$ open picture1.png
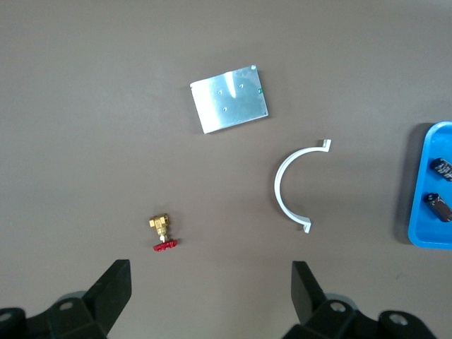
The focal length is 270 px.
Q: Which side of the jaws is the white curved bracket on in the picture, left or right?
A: right
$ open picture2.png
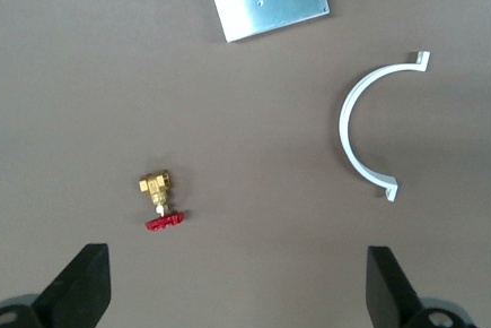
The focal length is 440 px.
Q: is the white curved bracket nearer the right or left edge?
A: right
